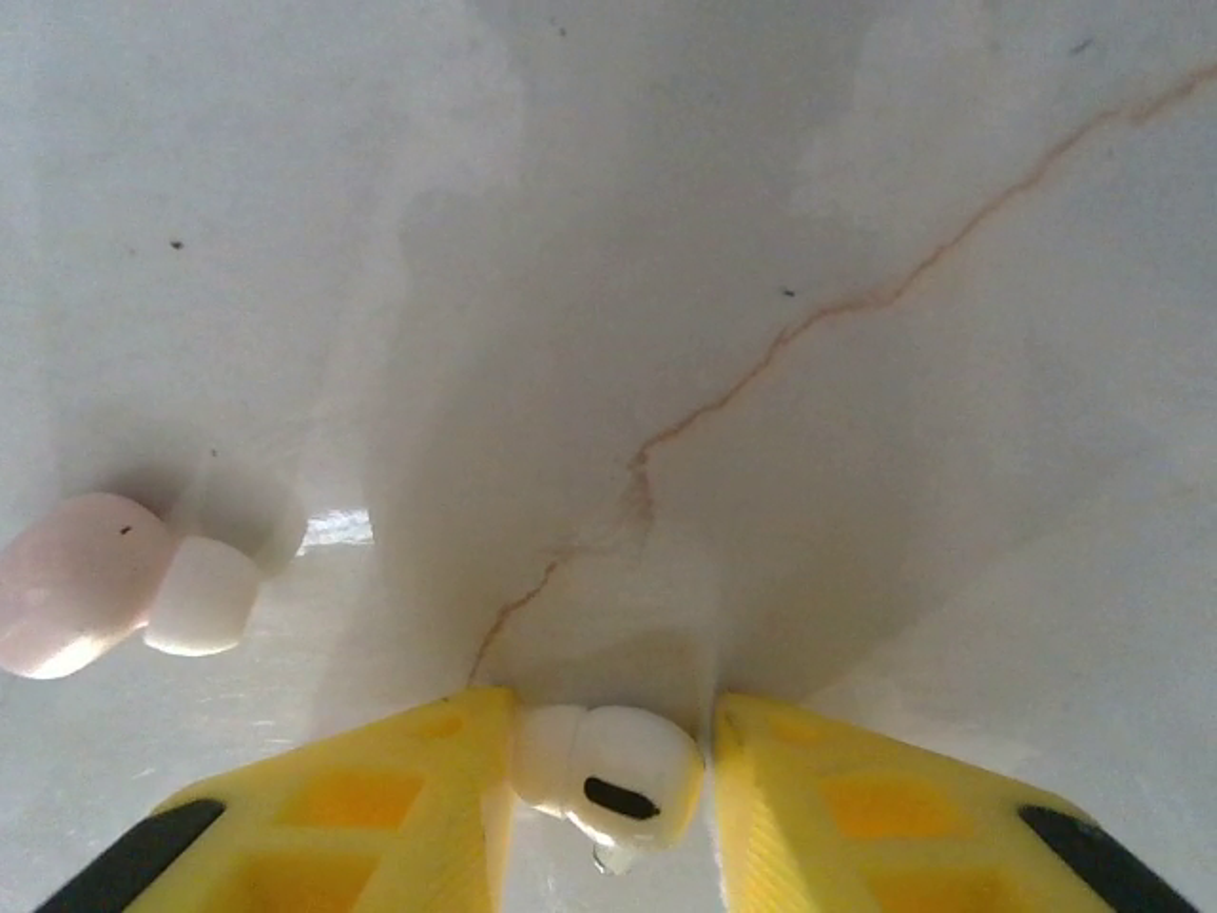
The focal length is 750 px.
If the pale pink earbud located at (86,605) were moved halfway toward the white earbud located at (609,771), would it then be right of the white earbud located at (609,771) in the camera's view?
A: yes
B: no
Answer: B: no
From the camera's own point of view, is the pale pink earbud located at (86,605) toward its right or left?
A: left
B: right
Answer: A: left
